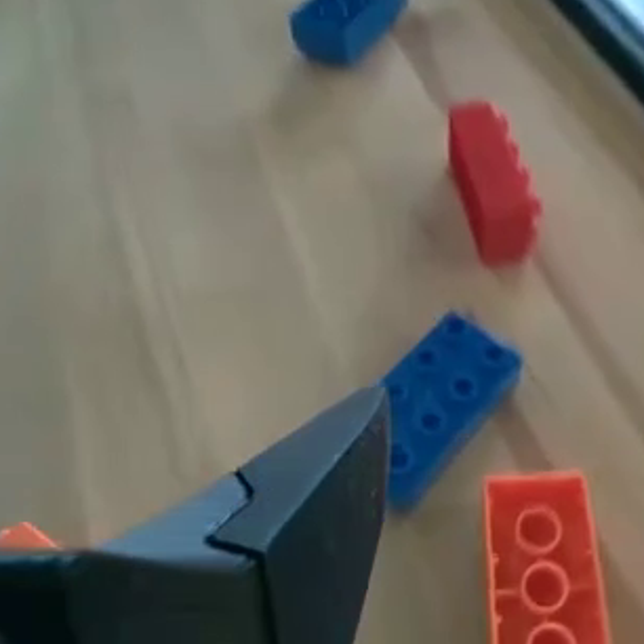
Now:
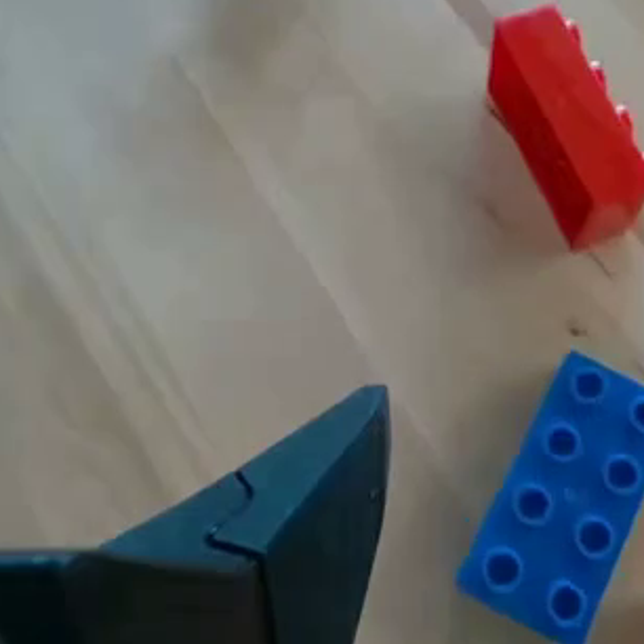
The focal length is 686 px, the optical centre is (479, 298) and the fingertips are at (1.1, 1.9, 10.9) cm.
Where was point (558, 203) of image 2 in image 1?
[475, 230]
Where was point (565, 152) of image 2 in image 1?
[475, 191]
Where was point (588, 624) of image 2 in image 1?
[416, 477]
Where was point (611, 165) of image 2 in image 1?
[508, 204]
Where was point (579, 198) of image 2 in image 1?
[480, 222]
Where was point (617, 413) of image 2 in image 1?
[470, 348]
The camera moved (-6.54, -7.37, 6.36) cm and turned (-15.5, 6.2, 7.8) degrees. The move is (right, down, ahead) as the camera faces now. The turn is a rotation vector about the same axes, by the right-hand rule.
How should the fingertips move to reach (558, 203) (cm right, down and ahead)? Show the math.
Match in image 1: (475, 230)
Lens distortion: small
With the camera's turn undone = (475, 230) rotated by (15.5, -6.2, -7.8) degrees = (374, 38)
Parallax in x = 374 - 558 = -184 px
Pixels from centre = 374 - 479 = -105 px
Depth = (focal length * move right - pixels from centre * move ahead) / parallax = (686 * (-6.54) - (-105) * 6.36) / (-184) = (-4486.44 - (-667.8)) / (-184) = -3818.64 / (-184) = 20.8 cm
Right of the camera = (x - centre x) * depth / focal length = (558 - 479) * 20.8 / 686 = 2.4 cm
Down from the camera = (y - centre y) * depth / focal length = (203 - 298) * 20.8 / 686 = -2.9 cm
Offset = (right, down, depth) - fingertips = (2.4, -2.9, 20.8) - (1.1, 1.9, 10.9) = (1.3, -4.8, 9.9) cm
Is that point where the fingertips would close? no
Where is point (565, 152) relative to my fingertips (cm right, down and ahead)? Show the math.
Match in image 1: (475, 191)
Lens distortion: small
With the camera's turn undone = (475, 191) rotated by (15.5, -6.2, -7.8) degrees = (367, -7)
Parallax in x = 367 - 565 = -198 px
Pixels from centre = 367 - 479 = -112 px
Depth = (focal length * move right - pixels from centre * move ahead) / parallax = (686 * (-6.54) - (-112) * 6.36) / (-198) = (-4486.44 - (-712.32)) / (-198) = -3774.12 / (-198) = 19.1 cm
Right of the camera = (x - centre x) * depth / focal length = (565 - 479) * 19.1 / 686 = 2.4 cm
Down from the camera = (y - centre y) * depth / focal length = (152 - 298) * 19.1 / 686 = -4.1 cm
Offset = (right, down, depth) - fingertips = (2.4, -4.1, 19.1) - (1.1, 1.9, 10.9) = (1.3, -6.0, 8.2) cm
Is that point where the fingertips would close? no
